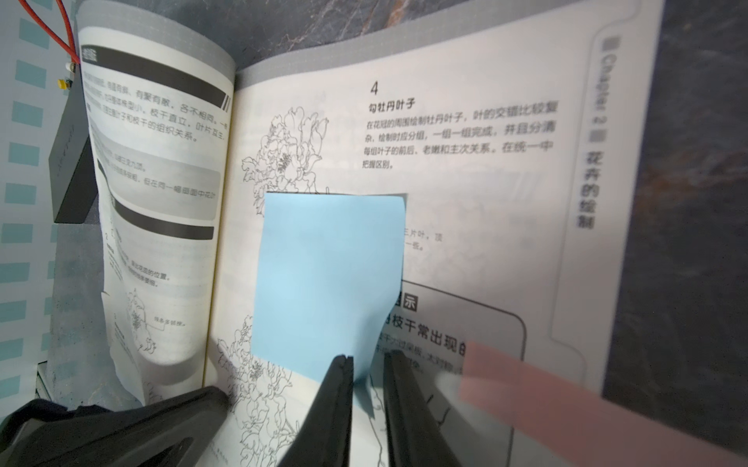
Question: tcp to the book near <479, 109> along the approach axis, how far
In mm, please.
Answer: Around 30 mm.

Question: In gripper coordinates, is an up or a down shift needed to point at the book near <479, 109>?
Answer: Up.

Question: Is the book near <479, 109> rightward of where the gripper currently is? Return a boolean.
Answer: True

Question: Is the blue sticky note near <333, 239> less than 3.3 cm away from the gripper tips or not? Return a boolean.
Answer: False

